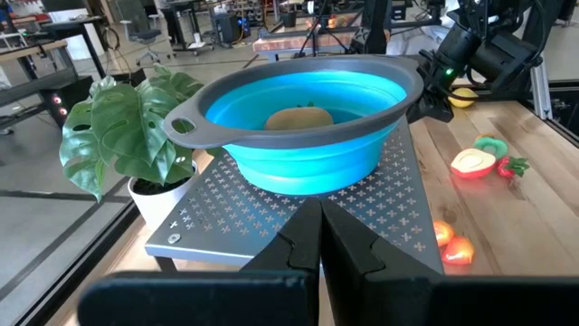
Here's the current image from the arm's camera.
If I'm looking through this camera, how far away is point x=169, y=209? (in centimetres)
37.2 cm.
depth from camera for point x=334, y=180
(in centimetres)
23.4 cm.
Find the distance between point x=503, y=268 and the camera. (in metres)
0.325 m.
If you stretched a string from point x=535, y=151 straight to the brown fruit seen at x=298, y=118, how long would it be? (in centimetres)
47.9 cm.
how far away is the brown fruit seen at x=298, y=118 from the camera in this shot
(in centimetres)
27.5 cm.
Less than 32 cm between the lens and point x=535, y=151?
Nope.
